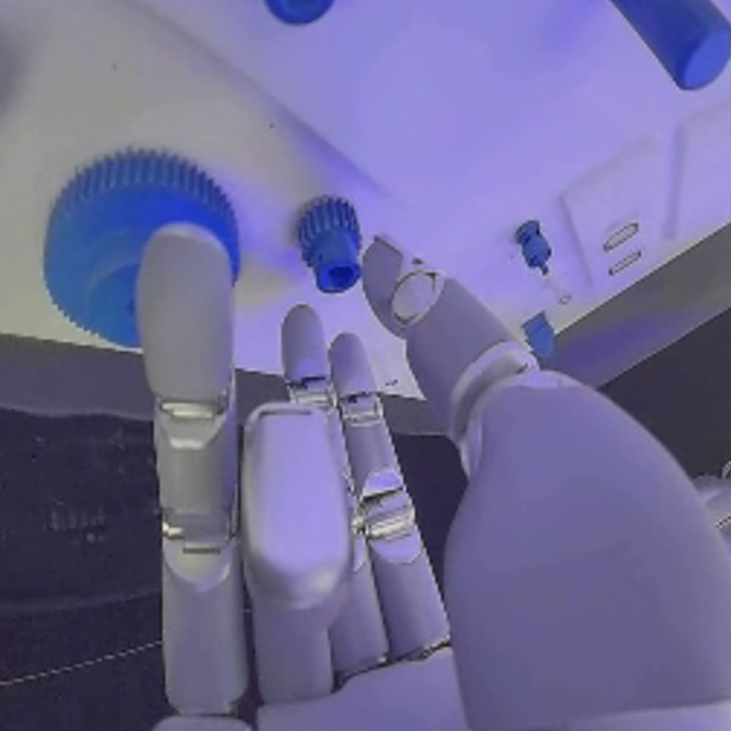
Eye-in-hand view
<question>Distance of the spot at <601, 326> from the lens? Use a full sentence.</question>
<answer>The z-distance from the camera to the spot at <601, 326> is 34.5 cm.</answer>
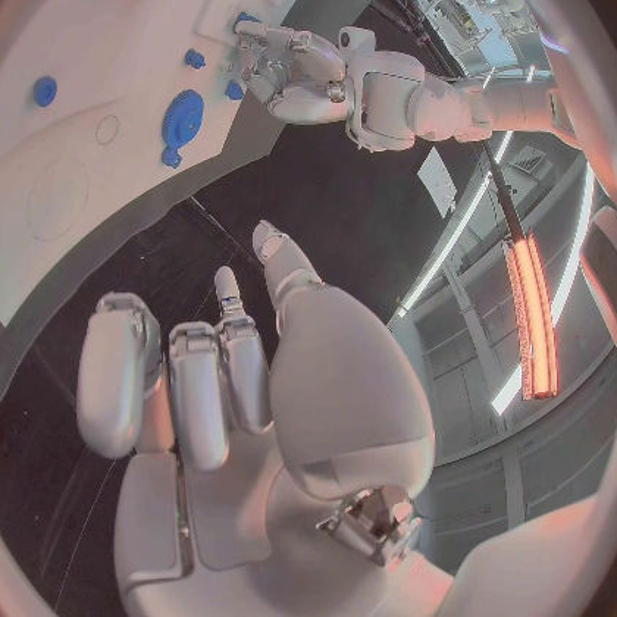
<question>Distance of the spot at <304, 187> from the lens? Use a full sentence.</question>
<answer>The z-distance from the camera to the spot at <304, 187> is 92.0 cm.</answer>
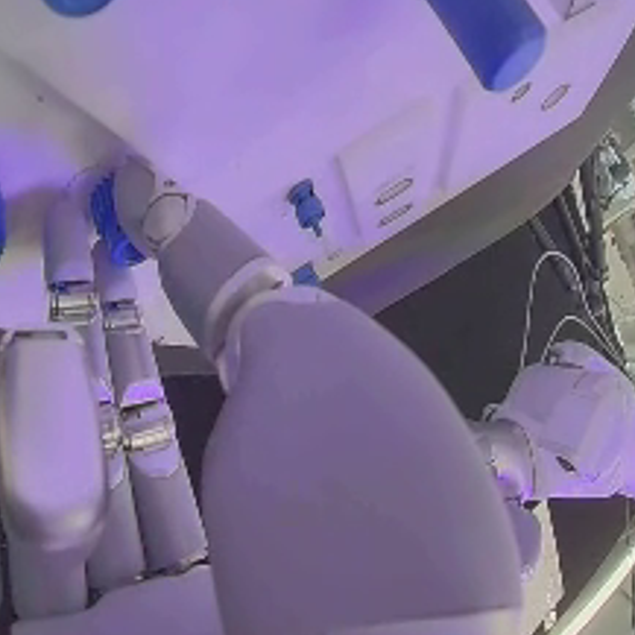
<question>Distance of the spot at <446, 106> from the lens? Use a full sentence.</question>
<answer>The z-distance from the camera to the spot at <446, 106> is 18.7 cm.</answer>
